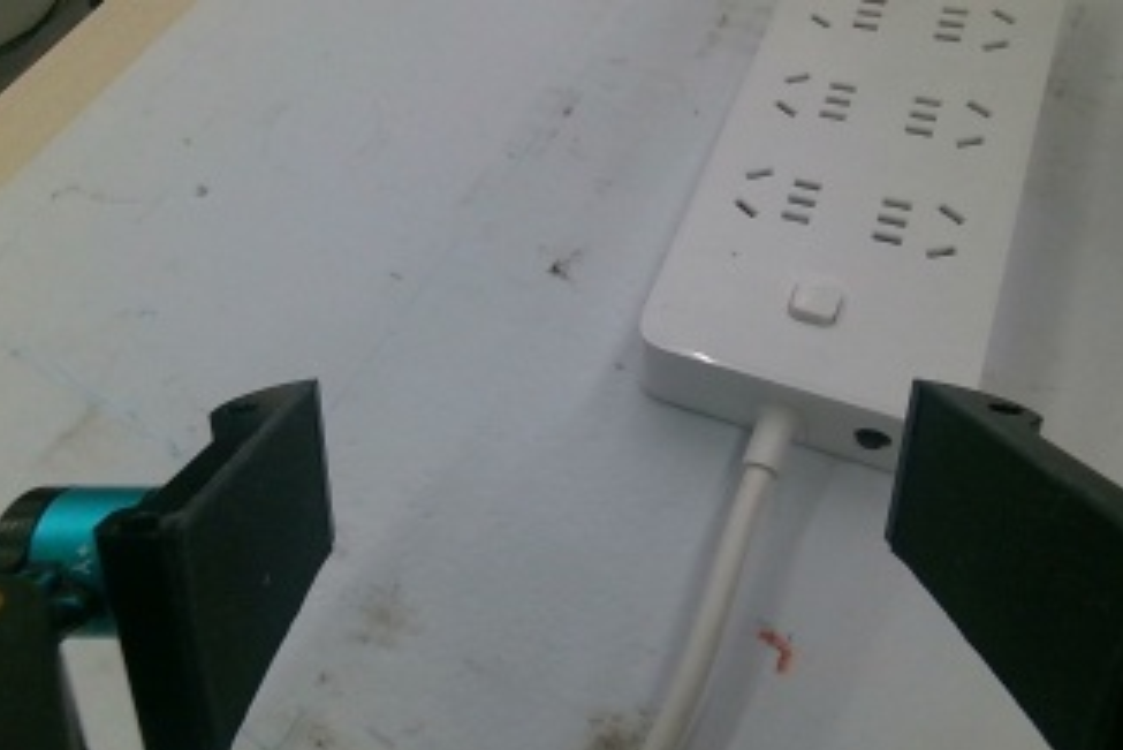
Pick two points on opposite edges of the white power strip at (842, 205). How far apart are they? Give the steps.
Physical span ≈ 8.5 cm
Edges: (704, 174), (1007, 242)
Span in the image = sqrt((1007 - 704)^2 + (242 - 174)^2) = 311 px
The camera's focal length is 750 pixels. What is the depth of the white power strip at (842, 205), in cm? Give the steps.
Distance from the camera = focal length * physical span / span in the image = 750 * 8.5 / 311 = 20.5 cm
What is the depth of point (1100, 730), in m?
0.07
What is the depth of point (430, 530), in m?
0.22
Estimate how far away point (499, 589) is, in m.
0.20
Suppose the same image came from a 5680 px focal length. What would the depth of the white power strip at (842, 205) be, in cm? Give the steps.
Distance from the camera = focal length * physical span / span in the image = 5680 * 8.5 / 311 = 155.2 cm
